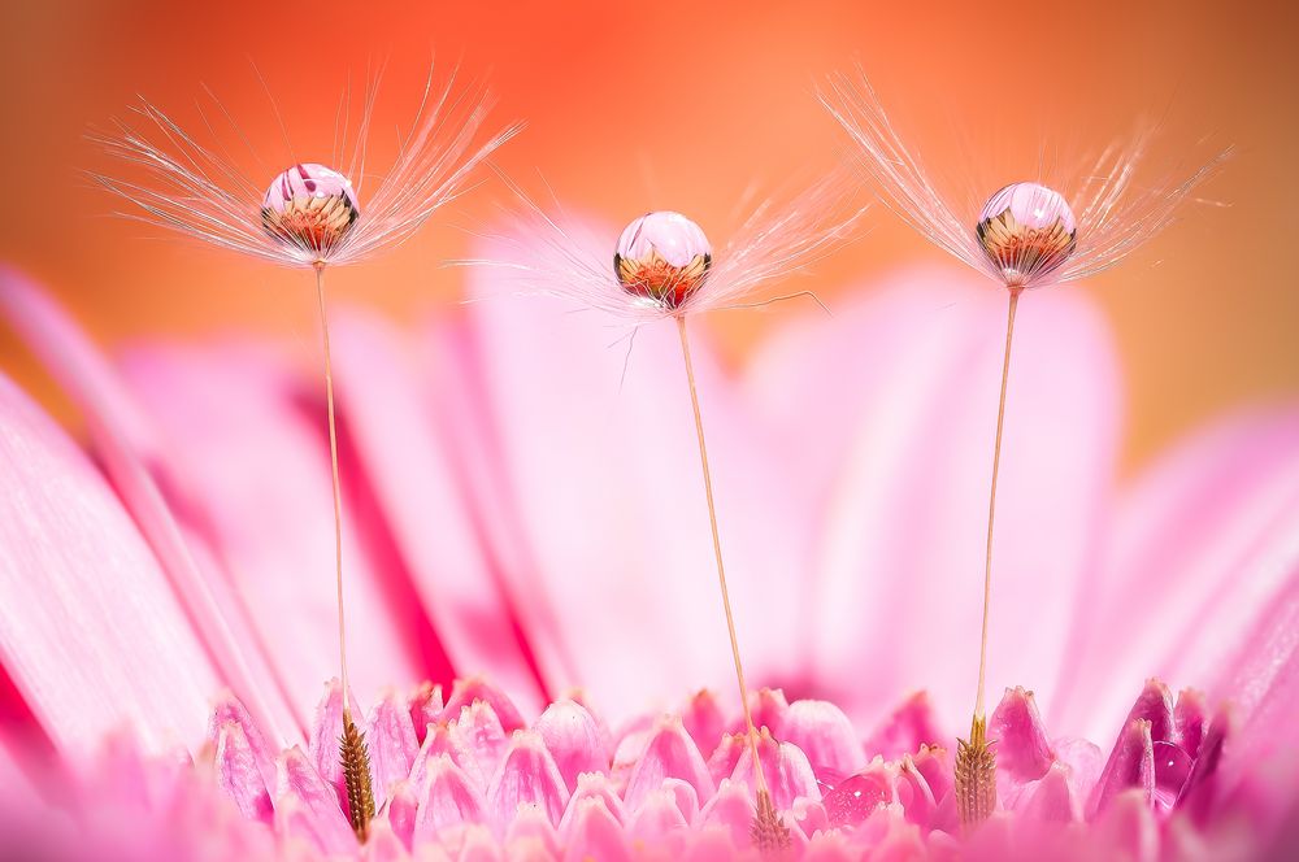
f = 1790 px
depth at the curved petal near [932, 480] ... 2 inches.
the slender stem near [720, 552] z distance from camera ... 2 inches.
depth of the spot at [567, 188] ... 2 inches.
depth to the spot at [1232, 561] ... 2 inches.
